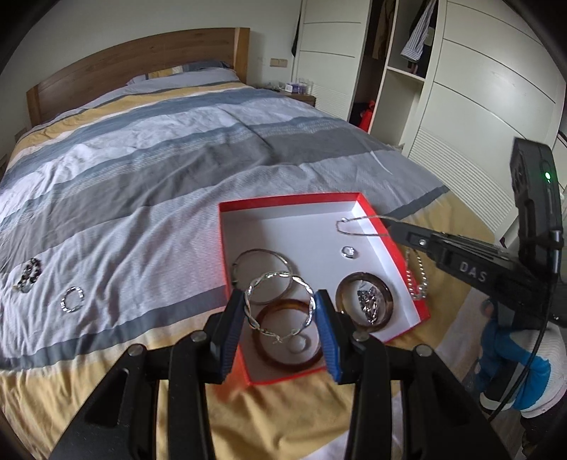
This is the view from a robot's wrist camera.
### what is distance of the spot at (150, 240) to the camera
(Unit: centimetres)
approximately 25.6 cm

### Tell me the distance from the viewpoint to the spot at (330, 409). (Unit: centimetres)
approximately 15.0 cm

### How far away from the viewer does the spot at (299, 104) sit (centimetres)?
approximately 78.4 cm

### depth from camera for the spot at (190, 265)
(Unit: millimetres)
approximately 241 mm

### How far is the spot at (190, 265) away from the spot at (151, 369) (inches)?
approximately 7.5 in

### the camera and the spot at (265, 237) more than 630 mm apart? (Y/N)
N

